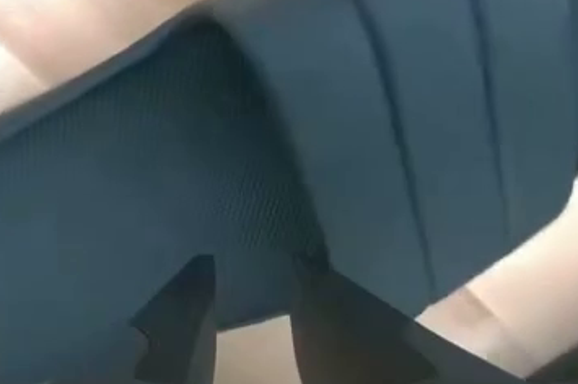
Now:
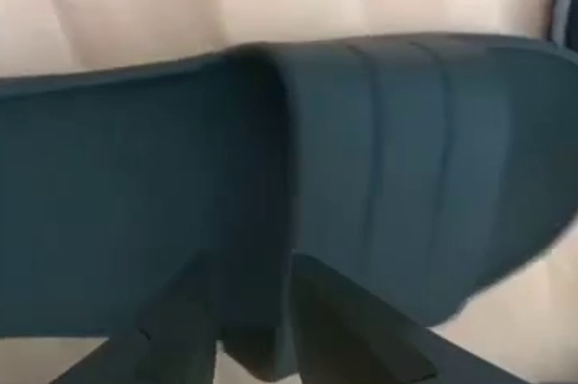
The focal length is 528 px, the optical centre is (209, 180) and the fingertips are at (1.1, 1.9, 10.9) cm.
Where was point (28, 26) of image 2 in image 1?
out of view
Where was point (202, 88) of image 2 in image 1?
[174, 64]
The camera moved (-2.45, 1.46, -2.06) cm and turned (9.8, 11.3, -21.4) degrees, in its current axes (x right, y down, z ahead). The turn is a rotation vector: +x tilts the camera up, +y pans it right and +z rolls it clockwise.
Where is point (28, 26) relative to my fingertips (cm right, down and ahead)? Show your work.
In image 1: out of view, so can't triangulate
Depth ≈ 15.9 cm
Right of the camera = (x - centre x) × depth / focal length = (28 - 209) × 15.9 / 528 = -5.5 cm
Down from the camera = (y - centre y) × depth / focal length = (26 - 180) × 15.9 / 528 = -4.6 cm
From the fingertips = (right, down, depth) - fingertips = (-5.5, -4.6, 15.9) - (1.1, 1.9, 10.9) = (-6.6, -6.5, 5.0) cm
Would the fingertips close on that exact spot? no
